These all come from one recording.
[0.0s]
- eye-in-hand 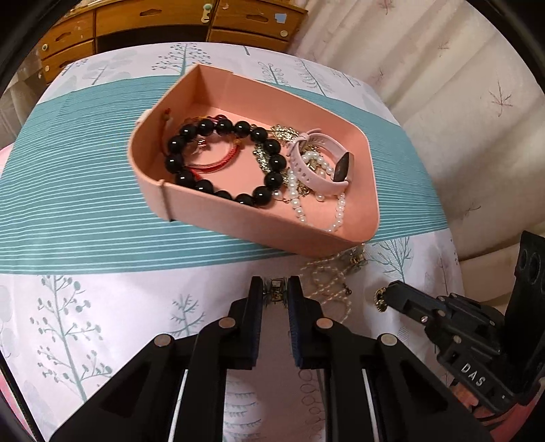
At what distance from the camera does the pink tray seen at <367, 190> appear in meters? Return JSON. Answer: {"answer_m": 0.162}
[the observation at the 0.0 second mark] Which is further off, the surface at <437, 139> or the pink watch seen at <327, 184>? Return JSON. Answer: {"answer": "surface at <437, 139>"}
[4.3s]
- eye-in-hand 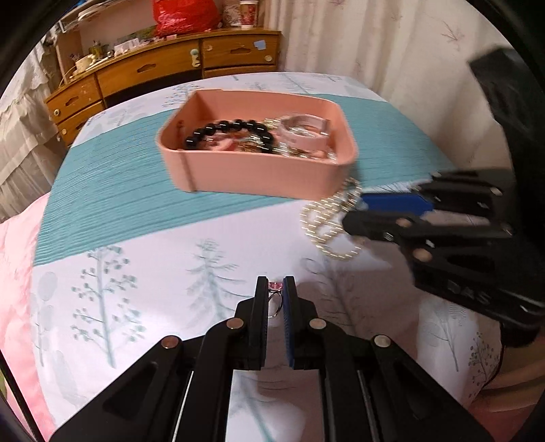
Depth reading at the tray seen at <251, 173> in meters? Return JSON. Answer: {"answer_m": 0.163}
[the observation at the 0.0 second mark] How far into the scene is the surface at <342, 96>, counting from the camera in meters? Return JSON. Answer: {"answer_m": 0.293}
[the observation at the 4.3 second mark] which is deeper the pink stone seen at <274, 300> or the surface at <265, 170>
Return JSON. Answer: {"answer": "surface at <265, 170>"}
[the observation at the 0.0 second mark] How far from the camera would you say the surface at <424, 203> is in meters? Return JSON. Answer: {"answer_m": 0.270}
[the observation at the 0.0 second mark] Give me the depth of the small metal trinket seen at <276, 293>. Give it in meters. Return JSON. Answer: {"answer_m": 0.138}
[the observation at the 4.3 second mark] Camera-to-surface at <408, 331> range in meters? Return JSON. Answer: {"answer_m": 0.130}
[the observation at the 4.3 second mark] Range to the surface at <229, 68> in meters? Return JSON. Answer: {"answer_m": 0.722}
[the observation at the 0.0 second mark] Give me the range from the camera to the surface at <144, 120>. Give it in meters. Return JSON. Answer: {"answer_m": 0.099}
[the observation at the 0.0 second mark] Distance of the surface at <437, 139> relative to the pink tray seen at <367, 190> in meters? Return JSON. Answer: {"answer_m": 0.312}
